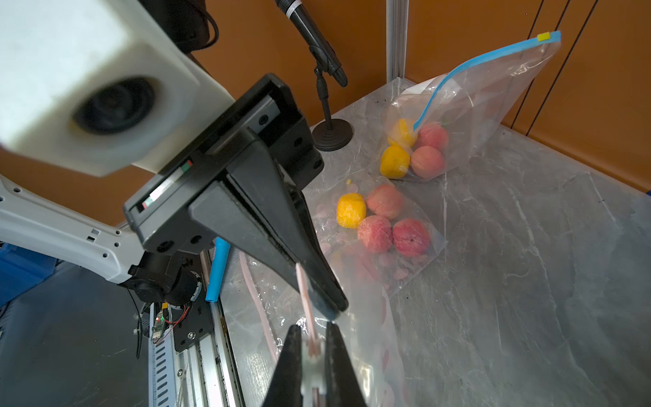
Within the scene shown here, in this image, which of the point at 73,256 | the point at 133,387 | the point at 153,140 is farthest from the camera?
the point at 133,387

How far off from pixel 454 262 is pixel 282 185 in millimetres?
399

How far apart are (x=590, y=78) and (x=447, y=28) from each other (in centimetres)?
30.2

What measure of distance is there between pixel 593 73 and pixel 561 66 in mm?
46

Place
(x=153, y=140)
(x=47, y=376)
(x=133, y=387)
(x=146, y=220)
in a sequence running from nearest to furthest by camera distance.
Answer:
1. (x=153, y=140)
2. (x=146, y=220)
3. (x=133, y=387)
4. (x=47, y=376)

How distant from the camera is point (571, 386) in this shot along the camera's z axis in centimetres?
30.6

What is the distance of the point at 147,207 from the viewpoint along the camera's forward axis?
0.349 ft

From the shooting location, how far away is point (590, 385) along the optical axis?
11.95 inches

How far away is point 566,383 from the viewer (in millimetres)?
308

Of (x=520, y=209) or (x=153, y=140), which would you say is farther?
(x=520, y=209)

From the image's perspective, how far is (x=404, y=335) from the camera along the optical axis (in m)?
0.37

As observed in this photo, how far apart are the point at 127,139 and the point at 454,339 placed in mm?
424

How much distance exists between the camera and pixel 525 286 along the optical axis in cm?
37.5

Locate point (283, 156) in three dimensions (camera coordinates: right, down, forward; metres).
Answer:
(-0.026, -0.026, 0.144)

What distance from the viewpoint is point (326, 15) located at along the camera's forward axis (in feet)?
1.96

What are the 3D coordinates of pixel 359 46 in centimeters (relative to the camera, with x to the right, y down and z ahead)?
(9.6, -42.1, 69.2)

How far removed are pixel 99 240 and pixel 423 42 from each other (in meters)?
0.83

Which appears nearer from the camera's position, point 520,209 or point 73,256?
point 73,256

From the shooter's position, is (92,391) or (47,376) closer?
(92,391)

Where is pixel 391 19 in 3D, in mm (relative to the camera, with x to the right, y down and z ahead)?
(185, -487, 684)

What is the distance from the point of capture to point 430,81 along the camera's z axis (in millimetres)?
435

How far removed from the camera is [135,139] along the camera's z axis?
0.204 ft

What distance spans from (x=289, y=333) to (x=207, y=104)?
3.74 inches
